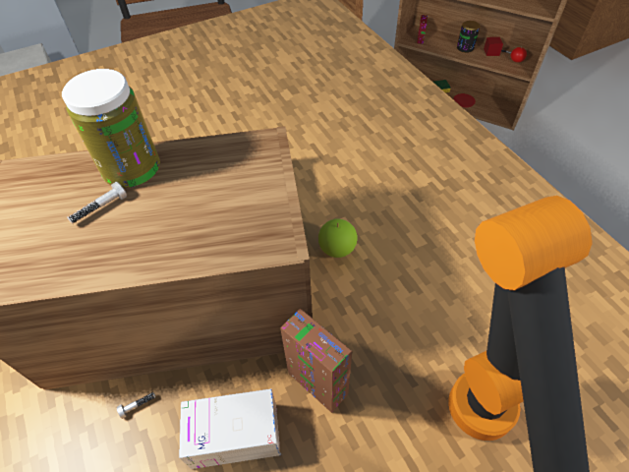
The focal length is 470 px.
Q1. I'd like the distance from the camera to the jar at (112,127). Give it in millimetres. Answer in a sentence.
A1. The estimated depth of the jar at (112,127) from the camera is 552 mm.

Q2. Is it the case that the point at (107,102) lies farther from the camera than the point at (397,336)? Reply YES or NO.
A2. NO.

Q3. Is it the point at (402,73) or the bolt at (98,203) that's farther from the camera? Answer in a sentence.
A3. Comparing the bolt at (98,203) and the point at (402,73), the more distant object is the point at (402,73).

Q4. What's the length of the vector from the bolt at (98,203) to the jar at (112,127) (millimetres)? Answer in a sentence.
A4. A string stretched from the bolt at (98,203) to the jar at (112,127) would measure 104 mm.

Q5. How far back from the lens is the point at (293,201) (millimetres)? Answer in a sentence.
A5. The point at (293,201) is at a depth of 613 mm.

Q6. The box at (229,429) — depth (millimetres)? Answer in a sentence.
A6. The camera sees the box at (229,429) at a depth of 610 mm.

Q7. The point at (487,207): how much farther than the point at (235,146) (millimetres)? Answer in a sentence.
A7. From the viewpoint, the point at (487,207) is farther than the point at (235,146) by approximately 233 mm.

